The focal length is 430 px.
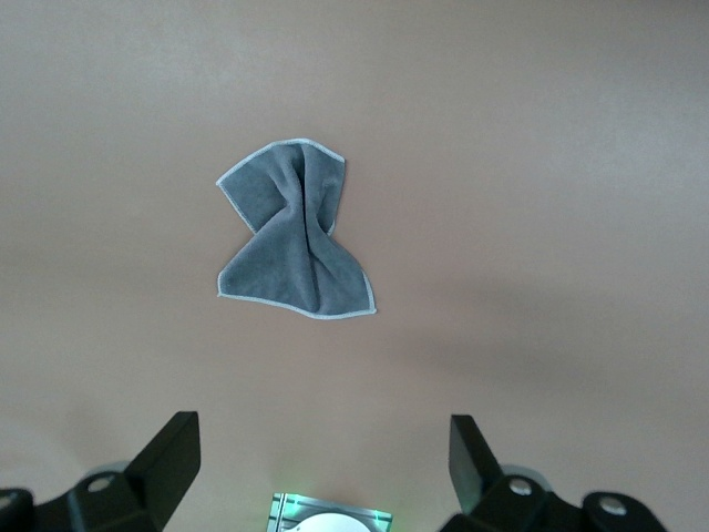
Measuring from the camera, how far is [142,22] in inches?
20.13

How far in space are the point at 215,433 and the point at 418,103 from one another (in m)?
0.559

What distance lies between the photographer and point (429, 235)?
57.1 cm

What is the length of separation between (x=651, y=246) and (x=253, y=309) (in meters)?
0.549

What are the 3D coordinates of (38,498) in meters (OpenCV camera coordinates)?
(-0.518, 0.374, 0.692)

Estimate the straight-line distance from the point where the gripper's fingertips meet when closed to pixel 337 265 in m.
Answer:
0.419

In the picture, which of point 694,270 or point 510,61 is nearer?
point 510,61

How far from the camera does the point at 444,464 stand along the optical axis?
0.662 metres

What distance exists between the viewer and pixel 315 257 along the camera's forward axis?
1.896 feet

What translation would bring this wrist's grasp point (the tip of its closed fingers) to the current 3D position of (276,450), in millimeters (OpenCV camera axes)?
(-114, 223, 497)

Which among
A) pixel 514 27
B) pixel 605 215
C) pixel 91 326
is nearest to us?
pixel 514 27

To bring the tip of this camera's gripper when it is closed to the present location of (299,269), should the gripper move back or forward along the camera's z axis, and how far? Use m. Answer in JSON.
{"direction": "forward", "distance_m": 0.413}

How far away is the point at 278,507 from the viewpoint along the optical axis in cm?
68.5

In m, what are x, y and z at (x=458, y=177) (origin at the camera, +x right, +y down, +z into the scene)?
(0.130, -0.116, 0.551)

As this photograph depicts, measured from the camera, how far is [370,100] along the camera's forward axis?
20.84 inches

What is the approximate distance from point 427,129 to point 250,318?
0.349m

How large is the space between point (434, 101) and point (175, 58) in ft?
1.059

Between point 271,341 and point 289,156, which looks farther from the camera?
point 271,341

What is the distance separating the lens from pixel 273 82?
52.6 centimetres

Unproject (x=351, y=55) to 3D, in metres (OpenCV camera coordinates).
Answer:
(-0.007, -0.256, 0.517)

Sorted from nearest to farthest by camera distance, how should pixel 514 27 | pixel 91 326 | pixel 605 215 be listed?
pixel 514 27
pixel 605 215
pixel 91 326

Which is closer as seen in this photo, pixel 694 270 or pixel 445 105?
pixel 445 105

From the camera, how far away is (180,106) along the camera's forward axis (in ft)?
1.757

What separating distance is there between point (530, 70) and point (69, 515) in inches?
22.96

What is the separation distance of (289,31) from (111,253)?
37.5cm

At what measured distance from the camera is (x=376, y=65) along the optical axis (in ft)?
1.703

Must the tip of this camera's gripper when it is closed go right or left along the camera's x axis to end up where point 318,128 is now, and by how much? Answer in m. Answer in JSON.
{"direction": "left", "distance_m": 0.038}
